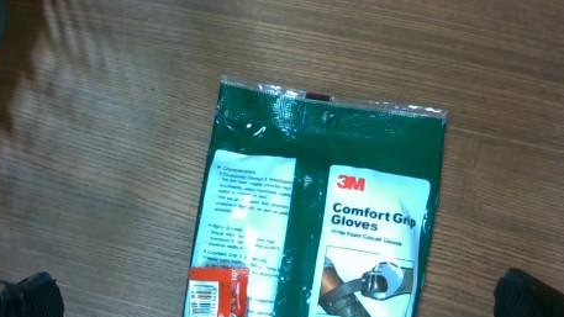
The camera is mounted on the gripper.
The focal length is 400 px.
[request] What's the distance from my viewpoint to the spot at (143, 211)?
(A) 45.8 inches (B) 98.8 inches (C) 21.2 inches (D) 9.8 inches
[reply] D
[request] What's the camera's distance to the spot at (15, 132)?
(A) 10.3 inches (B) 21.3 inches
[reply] A
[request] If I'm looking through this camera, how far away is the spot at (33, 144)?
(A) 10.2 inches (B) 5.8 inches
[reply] A
